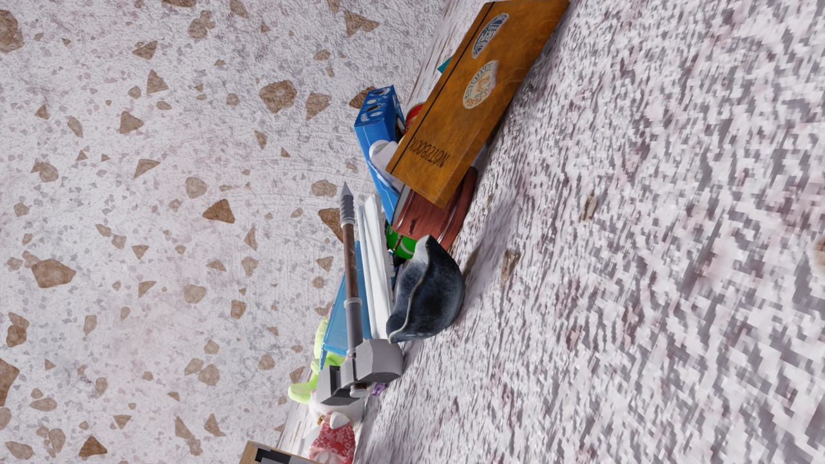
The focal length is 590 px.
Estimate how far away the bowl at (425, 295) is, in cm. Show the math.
Edges: (430, 235), (403, 341)
Physical size ≈ 10.7 cm
Size in the image = √((430 − 403)² + (341 − 235)²) = 109 px
Distance = focal length × physical size / size in the image = 590 × 10.7 / 109 = 57.9 cm
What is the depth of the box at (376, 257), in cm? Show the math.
Edges: (368, 196), (386, 338)
Physical size ≈ 20.9 cm
Size in the image = √((386 − 368)² + (338 − 196)²) = 143 px
Distance = focal length × physical size / size in the image = 590 × 20.9 / 143 = 86.2 cm
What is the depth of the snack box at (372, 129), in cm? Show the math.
Edges: (367, 92), (397, 200)
Physical size ≈ 20.3 cm
Size in the image = √((397 − 367)² + (200 − 92)²) = 112 px
Distance = focal length × physical size / size in the image = 590 × 20.3 / 112 = 106.9 cm
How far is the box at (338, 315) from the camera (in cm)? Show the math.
Edges: (359, 241), (326, 361)
Physical size ≈ 21.5 cm
Size in the image = √((359 − 326)² + (361 − 241)²) = 124 px
Distance = focal length × physical size / size in the image = 590 × 21.5 / 124 = 102.3 cm
